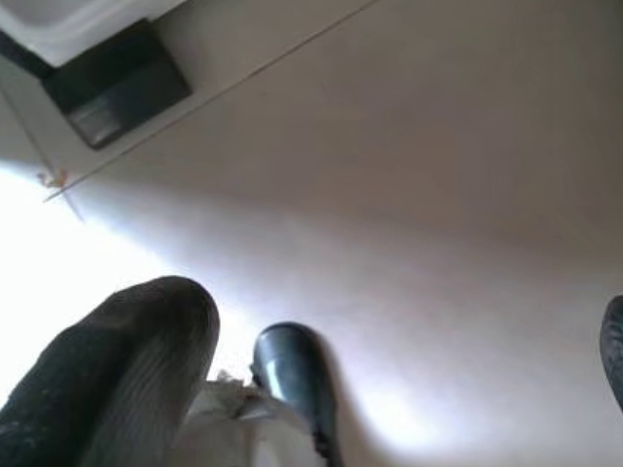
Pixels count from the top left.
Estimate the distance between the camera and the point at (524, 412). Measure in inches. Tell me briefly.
That's 23.7 in.
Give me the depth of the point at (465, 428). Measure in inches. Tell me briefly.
Its depth is about 23.9 in.
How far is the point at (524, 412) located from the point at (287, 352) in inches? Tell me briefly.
About 9.8 in, straight-line.
